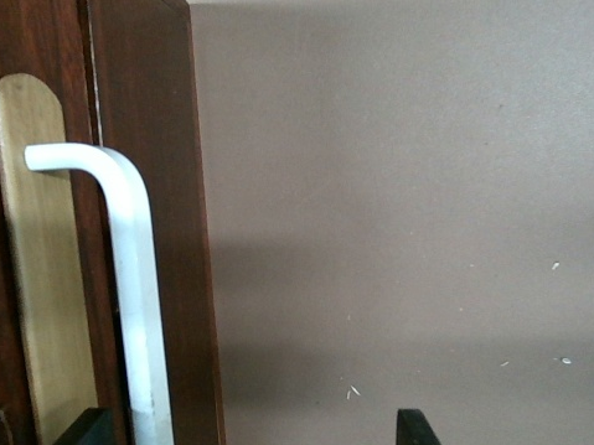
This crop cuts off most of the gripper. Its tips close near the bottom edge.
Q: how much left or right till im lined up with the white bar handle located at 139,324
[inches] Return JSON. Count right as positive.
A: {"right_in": -1.3}
